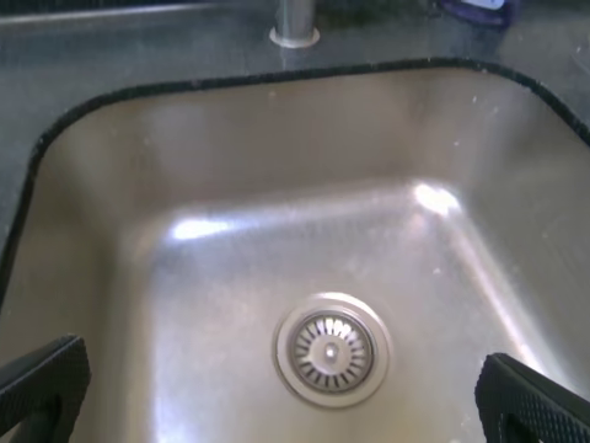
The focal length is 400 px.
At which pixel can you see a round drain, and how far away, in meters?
[330,348], 0.365 meters

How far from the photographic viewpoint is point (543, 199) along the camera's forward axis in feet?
1.217

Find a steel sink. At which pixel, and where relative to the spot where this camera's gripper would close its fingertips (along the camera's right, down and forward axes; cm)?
(198, 185), offset (-9.8, -7.3, 32.0)

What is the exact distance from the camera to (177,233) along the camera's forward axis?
425 mm

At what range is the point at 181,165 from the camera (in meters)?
0.394

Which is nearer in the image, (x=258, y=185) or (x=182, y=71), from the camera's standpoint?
(x=182, y=71)

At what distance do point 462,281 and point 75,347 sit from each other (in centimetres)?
39.5

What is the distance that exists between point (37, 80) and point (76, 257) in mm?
155

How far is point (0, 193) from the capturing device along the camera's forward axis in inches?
9.90

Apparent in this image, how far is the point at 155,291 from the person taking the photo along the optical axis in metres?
0.387

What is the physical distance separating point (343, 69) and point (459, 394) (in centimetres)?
30.2

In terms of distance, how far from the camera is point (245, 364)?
350mm

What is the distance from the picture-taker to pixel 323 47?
382 millimetres

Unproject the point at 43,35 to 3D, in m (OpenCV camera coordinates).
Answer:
(-0.241, -0.178, 0.376)

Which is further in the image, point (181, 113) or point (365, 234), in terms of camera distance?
point (365, 234)

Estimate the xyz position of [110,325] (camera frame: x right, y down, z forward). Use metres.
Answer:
(-0.161, 0.090, 0.342)

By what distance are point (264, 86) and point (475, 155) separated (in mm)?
237

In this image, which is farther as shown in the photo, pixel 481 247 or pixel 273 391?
pixel 481 247

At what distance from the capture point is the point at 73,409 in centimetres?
8.8
